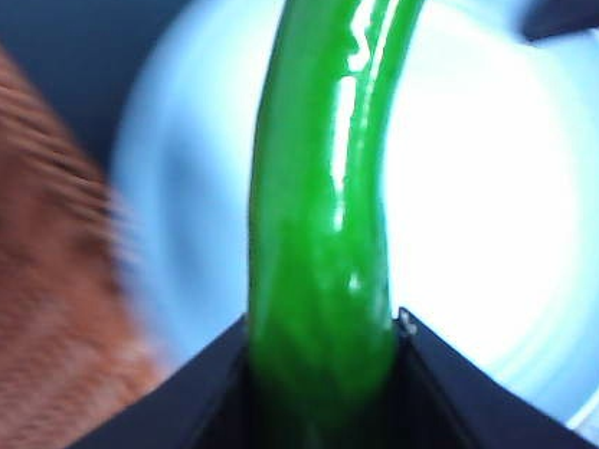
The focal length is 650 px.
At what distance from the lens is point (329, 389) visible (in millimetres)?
98

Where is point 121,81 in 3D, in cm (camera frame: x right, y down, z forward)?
(-8.6, -7.0, 32.0)

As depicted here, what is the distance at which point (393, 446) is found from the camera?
105mm

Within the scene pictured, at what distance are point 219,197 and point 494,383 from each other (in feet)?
0.620

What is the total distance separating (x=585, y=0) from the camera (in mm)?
250

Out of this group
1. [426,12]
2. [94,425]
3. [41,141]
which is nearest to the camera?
[94,425]

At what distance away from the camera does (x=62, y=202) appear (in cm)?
24.8

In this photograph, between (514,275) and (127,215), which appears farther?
(514,275)

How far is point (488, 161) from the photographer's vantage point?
0.276 metres

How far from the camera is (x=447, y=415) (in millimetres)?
86

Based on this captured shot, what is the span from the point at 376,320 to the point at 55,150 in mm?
184

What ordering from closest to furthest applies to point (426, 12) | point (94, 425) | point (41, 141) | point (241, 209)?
point (94, 425), point (41, 141), point (241, 209), point (426, 12)

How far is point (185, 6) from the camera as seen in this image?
1.108ft

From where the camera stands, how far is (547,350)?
0.278 m

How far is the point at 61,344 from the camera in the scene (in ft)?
0.909

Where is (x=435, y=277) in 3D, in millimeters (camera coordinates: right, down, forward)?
(54, 21, 259)

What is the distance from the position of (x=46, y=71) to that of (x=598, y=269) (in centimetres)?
27.3

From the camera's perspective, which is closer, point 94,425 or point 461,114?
point 94,425

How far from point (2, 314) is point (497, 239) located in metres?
0.206

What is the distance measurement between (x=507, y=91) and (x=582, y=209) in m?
0.065

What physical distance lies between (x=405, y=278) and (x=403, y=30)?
0.174m

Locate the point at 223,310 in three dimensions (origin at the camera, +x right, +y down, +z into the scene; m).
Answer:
(-0.029, 0.033, 0.252)

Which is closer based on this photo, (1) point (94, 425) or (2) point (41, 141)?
(1) point (94, 425)
